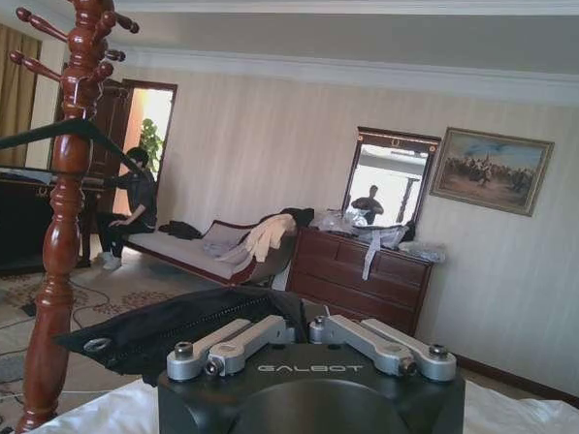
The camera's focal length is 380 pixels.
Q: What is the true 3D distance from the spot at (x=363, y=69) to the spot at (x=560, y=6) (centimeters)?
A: 172.9
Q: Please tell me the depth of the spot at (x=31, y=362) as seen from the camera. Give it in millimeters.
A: 909
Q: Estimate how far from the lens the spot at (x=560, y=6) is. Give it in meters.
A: 2.253
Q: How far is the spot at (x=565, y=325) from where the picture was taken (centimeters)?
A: 305.0
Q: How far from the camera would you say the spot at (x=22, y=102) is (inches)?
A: 180.9
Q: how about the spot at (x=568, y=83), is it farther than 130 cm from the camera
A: yep
